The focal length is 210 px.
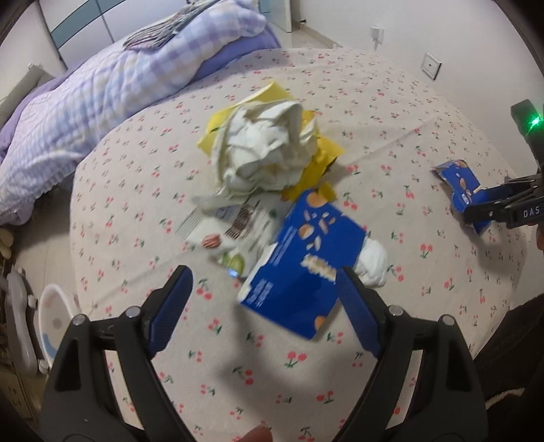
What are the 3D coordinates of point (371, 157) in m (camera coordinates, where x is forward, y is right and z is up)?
(0.211, 0.122, 0.065)

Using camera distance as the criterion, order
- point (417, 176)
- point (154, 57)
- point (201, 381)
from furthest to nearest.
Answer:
point (154, 57), point (417, 176), point (201, 381)

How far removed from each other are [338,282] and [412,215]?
0.134 m

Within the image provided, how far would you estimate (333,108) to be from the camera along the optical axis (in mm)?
258

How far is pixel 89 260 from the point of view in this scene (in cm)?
19.3

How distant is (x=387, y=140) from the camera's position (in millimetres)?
224

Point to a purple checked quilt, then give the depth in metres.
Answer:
(102, 95), 0.297 metres

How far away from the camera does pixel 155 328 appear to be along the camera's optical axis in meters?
0.063

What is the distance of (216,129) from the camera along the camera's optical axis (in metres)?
0.172

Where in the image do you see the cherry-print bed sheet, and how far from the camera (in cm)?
[425, 112], 25.5 cm

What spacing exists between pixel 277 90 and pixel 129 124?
293mm

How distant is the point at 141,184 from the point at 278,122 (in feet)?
0.630

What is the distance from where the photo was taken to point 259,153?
123 millimetres

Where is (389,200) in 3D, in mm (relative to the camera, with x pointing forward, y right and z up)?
(185, 127, 14)

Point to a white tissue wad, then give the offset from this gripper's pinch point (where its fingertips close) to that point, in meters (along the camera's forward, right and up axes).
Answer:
[374, 262], offset (0.010, 0.084, -0.002)

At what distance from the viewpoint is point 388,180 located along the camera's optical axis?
0.196m

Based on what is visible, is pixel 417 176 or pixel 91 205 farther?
pixel 91 205

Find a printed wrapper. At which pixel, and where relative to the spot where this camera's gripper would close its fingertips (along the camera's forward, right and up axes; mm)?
[231,231], offset (26, -24, 22)

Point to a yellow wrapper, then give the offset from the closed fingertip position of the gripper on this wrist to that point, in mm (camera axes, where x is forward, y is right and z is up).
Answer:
[326, 153], offset (50, 58, 91)

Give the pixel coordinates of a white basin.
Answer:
(54,320)

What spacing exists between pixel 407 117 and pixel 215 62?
0.357m

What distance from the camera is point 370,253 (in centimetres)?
14.3

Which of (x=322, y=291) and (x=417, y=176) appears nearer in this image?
(x=322, y=291)
